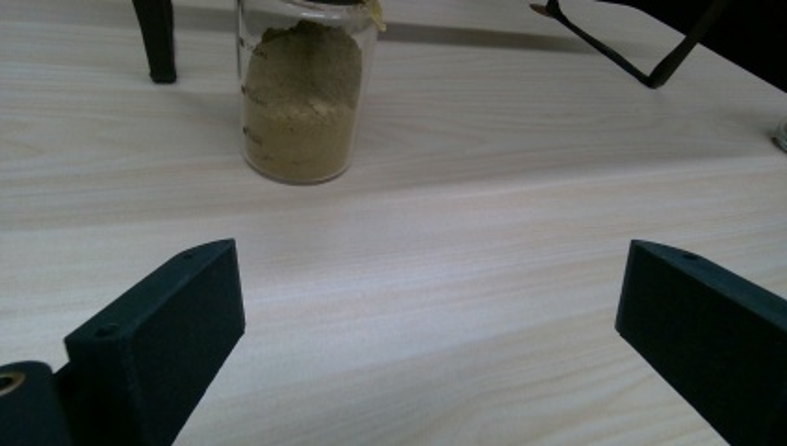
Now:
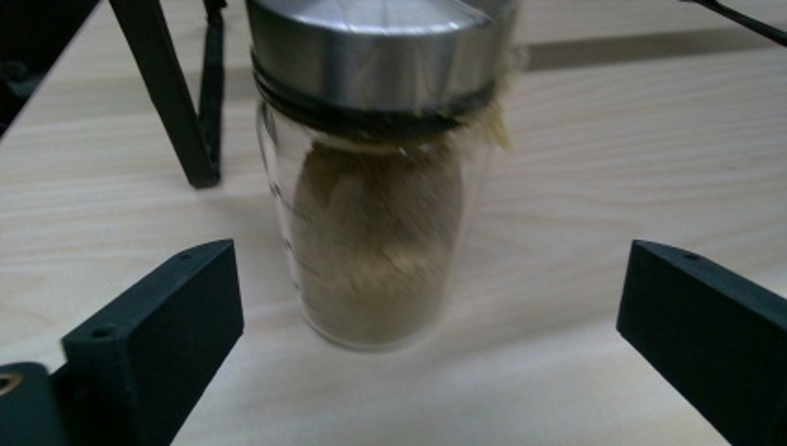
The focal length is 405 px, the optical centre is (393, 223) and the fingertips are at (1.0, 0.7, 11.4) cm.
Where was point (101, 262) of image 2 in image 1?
[78, 120]
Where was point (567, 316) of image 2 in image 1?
[429, 180]
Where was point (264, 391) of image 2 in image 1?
[218, 199]
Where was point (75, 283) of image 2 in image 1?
[58, 133]
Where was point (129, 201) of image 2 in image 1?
[95, 85]
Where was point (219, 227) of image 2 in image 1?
[178, 108]
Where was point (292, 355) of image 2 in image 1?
[239, 183]
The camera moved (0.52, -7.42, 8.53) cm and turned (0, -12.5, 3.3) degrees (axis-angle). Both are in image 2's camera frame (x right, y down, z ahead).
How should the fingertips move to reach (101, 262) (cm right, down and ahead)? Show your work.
Same point in image 1: (78, 120)
Lens distortion: small
Without the rotation = (78, 120) rotated by (0, 12.5, -3.3) degrees = (196, 147)
Shift in y = 147 − 262 = -115 px
Pixels from centre = 147 − 223 = -76 px
Depth = (focal length × move down − pixels from centre × move ahead) ÷ shift = (405 × (-7.42) − (-76) × 8.53) ÷ (-115) = (-3005.1 − (-648.28)) ÷ (-115) = -2356.82 ÷ (-115) = 20.5 cm
Right of the camera ≈ -15.0 cm
Down from the camera ≈ 2.0 cm
From the fingertips = (right, down, depth) − fingertips = (-15.0, 2.0, 20.5) − (1.0, 0.7, 11.4) = (-16.0, 1.3, 9.1) cm
Between the fingers? no
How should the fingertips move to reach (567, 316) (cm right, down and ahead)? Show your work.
Same point in image 1: (429, 180)
Lens distortion: small
Without the rotation = (429, 180) rotated by (0, 12.5, -3.3) degrees = (519, 173)
Shift in y = 173 − 316 = -143 px
Pixels from centre = 173 − 223 = -50 px
Depth = (focal length × move down − pixels from centre × move ahead) ÷ shift = (405 × (-7.42) − (-50) × 8.53) ÷ (-143) = (-3005.1 − (-426.5)) ÷ (-143) = -2578.6 ÷ (-143) = 18.0 cm
Right of the camera = (x − centre x) × depth ÷ focal length = (567 − 393) × 18.0 ÷ 405 = 7.7 cm
Down from the camera = (y − centre y) × depth ÷ focal length = (316 − 223) × 18.0 ÷ 405 = 4.1 cm
From the fingertips = (right, down, depth) − fingertips = (7.7, 4.1, 18.0) − (1.0, 0.7, 11.4) = (6.7, 3.4, 6.6) cm
Between the fingers? no
